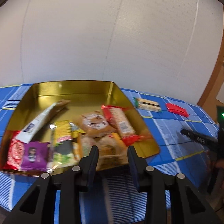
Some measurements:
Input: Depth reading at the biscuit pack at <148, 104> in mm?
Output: 353mm
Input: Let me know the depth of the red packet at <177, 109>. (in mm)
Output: 393mm
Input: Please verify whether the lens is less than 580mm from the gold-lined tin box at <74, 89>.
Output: Yes
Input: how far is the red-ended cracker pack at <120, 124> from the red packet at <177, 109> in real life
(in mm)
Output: 311mm
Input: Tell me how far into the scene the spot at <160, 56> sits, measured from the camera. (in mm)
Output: 414mm
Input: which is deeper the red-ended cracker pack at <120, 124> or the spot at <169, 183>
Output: The red-ended cracker pack at <120, 124>
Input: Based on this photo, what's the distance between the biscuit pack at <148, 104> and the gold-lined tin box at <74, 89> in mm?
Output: 254mm
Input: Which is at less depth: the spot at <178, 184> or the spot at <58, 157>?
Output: The spot at <178, 184>
